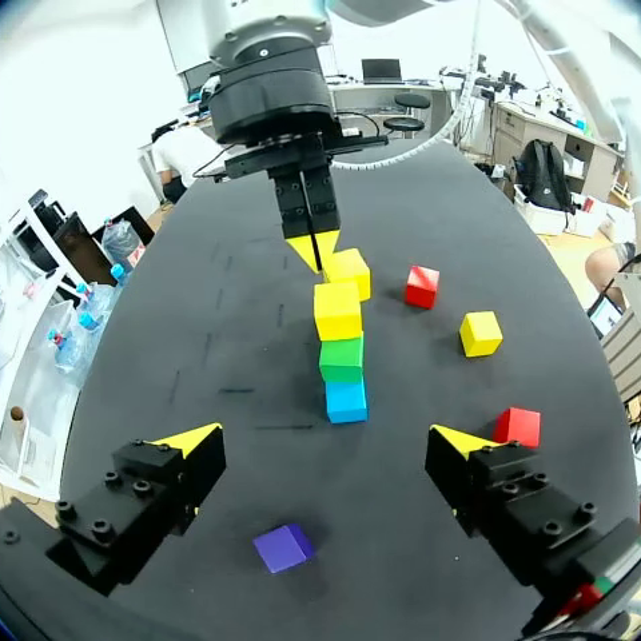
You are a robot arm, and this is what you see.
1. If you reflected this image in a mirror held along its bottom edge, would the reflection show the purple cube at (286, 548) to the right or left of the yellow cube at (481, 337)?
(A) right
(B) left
(B) left
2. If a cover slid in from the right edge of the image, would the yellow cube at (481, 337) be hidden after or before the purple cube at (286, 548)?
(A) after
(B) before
(B) before
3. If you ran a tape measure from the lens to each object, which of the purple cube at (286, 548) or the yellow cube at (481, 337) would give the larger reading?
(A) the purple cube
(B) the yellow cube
(B) the yellow cube
